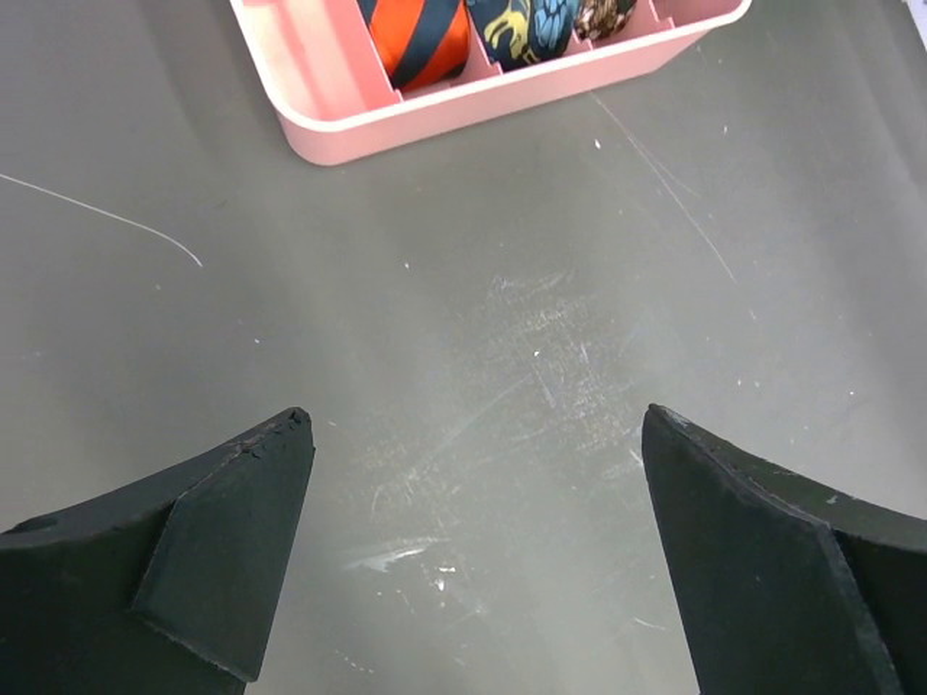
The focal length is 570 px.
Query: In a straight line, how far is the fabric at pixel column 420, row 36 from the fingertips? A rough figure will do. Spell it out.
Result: Two hundred fifty-four millimetres.
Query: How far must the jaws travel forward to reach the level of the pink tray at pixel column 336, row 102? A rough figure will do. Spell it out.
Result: Two hundred seventy-two millimetres.
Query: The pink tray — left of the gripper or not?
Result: Yep.
